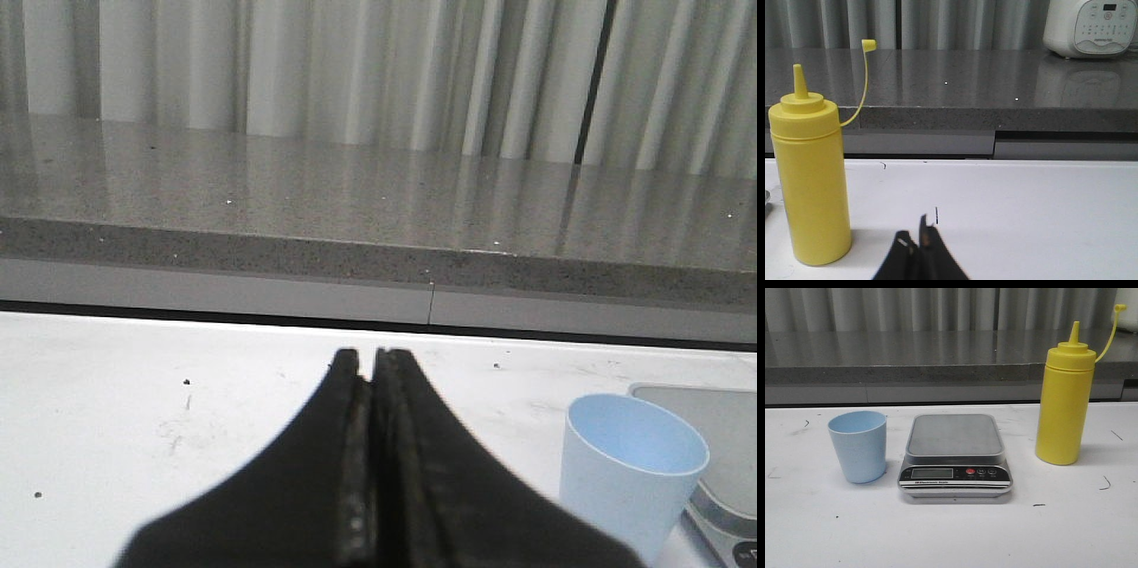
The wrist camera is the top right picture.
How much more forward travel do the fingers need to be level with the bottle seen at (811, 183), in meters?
0.195 meters
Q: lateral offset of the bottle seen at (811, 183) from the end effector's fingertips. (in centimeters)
left: 9.7 centimeters
